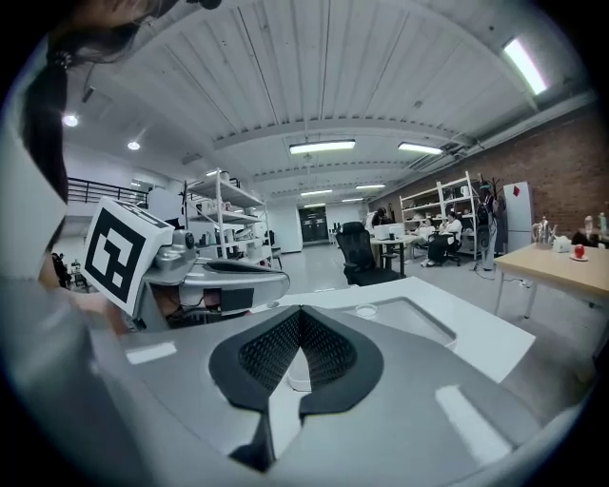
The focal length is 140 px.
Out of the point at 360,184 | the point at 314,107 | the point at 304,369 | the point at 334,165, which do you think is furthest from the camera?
the point at 360,184

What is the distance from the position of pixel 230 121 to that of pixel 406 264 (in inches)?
170.70

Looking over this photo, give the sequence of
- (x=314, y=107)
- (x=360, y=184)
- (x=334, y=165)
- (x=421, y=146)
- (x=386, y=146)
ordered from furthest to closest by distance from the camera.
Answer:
(x=360, y=184)
(x=334, y=165)
(x=386, y=146)
(x=421, y=146)
(x=314, y=107)

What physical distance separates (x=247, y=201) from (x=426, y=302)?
117.65 inches

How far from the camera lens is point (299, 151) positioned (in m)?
2.26

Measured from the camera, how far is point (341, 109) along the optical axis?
5.522 ft

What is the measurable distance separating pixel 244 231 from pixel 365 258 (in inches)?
84.89

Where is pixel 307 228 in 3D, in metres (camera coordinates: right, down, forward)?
(0.094, -0.429, 5.077)

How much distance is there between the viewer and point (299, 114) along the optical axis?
1.75 meters

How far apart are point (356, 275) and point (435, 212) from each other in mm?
4044

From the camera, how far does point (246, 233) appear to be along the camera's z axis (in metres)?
2.62

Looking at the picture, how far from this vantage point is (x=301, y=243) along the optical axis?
5124mm

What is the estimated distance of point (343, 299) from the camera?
0.53 metres

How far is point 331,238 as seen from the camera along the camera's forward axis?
5.03 m

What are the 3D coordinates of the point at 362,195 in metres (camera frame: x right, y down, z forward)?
(2.021, -1.613, 4.783)

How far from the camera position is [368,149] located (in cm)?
294.4

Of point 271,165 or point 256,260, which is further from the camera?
point 271,165

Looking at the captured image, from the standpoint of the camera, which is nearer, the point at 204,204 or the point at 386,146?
the point at 204,204

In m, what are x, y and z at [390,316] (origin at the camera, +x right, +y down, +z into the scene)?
(0.241, 0.214, 0.344)

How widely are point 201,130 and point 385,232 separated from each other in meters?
3.35

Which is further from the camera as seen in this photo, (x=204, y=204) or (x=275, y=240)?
(x=275, y=240)

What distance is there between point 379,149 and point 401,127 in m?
1.17

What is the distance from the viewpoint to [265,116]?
169.6cm
